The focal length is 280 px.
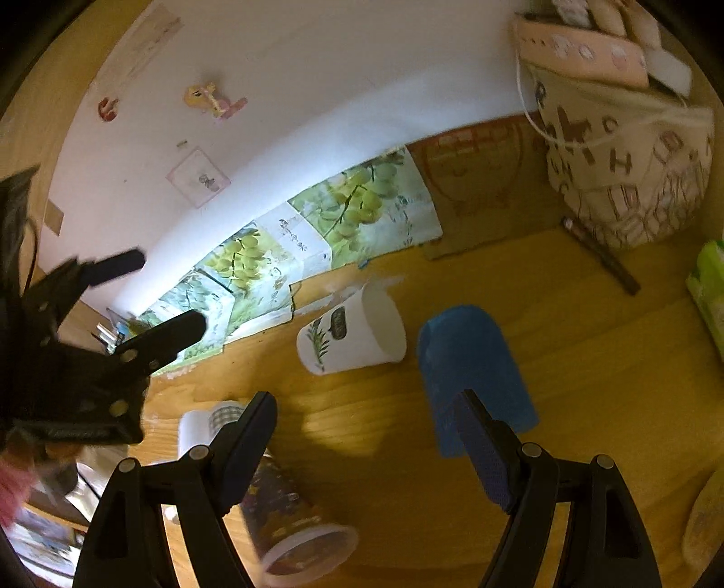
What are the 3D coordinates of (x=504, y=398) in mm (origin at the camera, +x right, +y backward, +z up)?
(83, -148, -48)

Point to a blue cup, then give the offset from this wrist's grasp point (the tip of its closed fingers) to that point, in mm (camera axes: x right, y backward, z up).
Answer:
[473,376], offset (66, -35, 1)

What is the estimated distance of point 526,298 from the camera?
0.739ft

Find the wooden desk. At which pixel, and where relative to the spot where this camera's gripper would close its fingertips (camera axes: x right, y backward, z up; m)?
(588, 362), offset (0.178, -0.042, 0.002)

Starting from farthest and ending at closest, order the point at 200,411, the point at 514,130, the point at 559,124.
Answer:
the point at 200,411, the point at 514,130, the point at 559,124

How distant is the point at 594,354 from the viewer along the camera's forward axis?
0.559 feet

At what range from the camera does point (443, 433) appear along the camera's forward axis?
0.555ft

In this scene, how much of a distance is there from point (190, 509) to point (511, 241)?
1.042 ft

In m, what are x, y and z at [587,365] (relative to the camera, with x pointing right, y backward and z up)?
(0.178, -0.171, -0.037)

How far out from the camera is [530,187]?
0.28m

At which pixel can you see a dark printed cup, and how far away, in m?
(289, 519), 0.157 m

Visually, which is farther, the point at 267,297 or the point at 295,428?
the point at 267,297

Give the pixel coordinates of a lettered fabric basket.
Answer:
(633, 168)

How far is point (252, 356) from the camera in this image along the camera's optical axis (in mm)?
363

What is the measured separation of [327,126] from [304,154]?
42 millimetres

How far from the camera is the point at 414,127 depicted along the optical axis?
0.24 meters

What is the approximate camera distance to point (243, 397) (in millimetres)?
333

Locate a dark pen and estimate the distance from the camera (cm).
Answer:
(601, 258), 19.4 cm

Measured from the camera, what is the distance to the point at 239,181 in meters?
0.28

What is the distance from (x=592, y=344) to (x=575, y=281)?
6.4 cm

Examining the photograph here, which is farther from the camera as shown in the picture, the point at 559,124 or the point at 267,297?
the point at 267,297

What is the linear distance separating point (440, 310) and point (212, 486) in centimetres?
23.9
